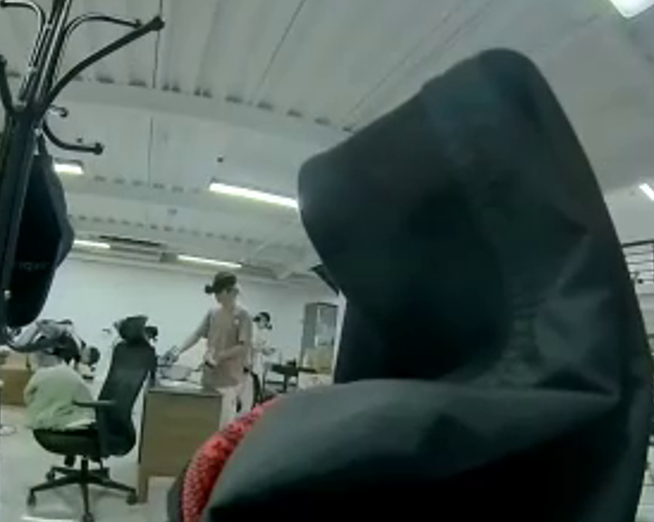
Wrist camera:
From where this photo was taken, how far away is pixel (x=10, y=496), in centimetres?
About 119.7 centimetres.
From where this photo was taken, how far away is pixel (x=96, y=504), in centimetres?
About 146.9 centimetres.
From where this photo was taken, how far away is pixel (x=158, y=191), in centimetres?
About 390.2 centimetres.
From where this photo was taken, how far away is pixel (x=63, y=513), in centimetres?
About 125.8 centimetres.
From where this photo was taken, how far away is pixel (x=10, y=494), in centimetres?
About 122.0 centimetres.
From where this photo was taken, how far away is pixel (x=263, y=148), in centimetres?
About 338.1 centimetres.
